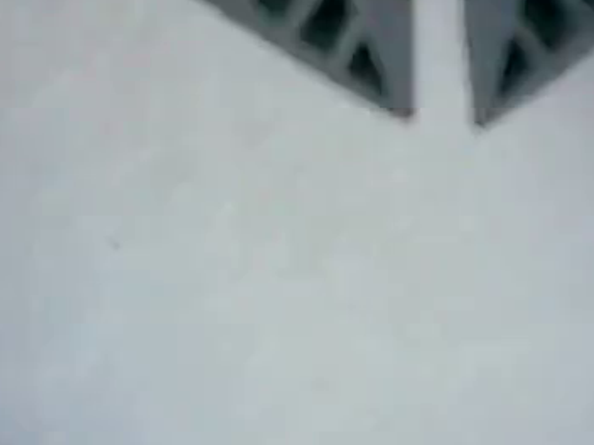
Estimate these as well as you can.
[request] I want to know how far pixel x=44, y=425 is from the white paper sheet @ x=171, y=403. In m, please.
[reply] Close to 0.030 meters.
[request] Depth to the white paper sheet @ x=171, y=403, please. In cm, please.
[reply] The white paper sheet @ x=171, y=403 sits about 17.9 centimeters away.
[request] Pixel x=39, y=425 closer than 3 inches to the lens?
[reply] No
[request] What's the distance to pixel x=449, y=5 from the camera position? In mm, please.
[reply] Roughly 255 millimeters from the viewpoint.
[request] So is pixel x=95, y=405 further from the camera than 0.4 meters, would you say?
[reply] No
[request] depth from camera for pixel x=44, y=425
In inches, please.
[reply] Its depth is about 6.7 inches.
